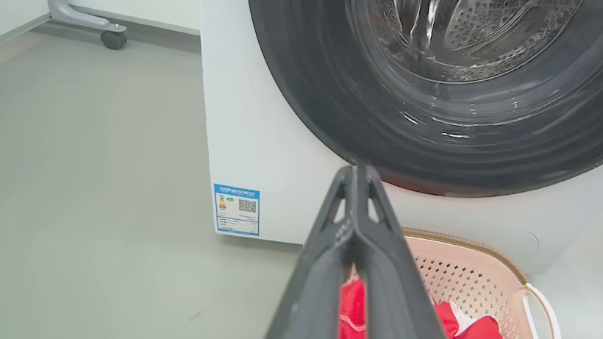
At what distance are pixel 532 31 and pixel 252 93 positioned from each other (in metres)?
0.348

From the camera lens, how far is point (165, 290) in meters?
0.570

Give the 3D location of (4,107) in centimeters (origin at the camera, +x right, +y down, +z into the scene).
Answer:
(-63.4, -13.3, 83.0)

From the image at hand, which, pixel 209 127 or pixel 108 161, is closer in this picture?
pixel 209 127

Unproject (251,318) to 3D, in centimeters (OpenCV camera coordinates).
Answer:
(-7.2, 22.4, 55.2)

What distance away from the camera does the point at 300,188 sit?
0.548 meters

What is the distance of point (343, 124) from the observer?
43.6 centimetres

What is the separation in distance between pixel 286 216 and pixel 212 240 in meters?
0.151

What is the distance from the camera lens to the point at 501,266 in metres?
0.485

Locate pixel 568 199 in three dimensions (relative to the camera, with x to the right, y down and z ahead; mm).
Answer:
(401, 46, 484)

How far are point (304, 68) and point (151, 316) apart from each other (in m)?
0.410

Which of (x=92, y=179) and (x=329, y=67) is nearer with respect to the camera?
(x=329, y=67)

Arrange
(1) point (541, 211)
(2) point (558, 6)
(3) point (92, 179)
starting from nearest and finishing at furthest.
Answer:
(2) point (558, 6) < (1) point (541, 211) < (3) point (92, 179)

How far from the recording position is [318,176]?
525mm

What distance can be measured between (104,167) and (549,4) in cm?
78.4

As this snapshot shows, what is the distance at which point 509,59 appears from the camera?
41.0cm

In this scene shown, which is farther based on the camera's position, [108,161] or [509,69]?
[108,161]

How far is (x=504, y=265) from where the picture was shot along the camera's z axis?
48.2 centimetres

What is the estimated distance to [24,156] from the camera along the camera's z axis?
28.74 inches

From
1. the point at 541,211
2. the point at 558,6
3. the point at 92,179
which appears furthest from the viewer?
the point at 92,179

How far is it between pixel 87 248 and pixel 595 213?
2.649ft

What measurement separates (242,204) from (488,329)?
0.414 m

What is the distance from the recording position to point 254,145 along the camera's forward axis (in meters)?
0.514
